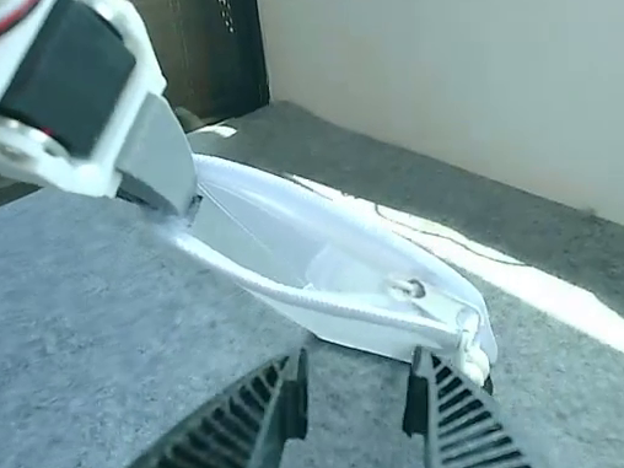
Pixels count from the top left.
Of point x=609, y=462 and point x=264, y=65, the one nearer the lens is point x=609, y=462.
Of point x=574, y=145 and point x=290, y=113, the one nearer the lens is point x=574, y=145.
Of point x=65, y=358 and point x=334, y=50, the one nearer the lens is point x=65, y=358.
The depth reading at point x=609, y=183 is 18.4 inches.
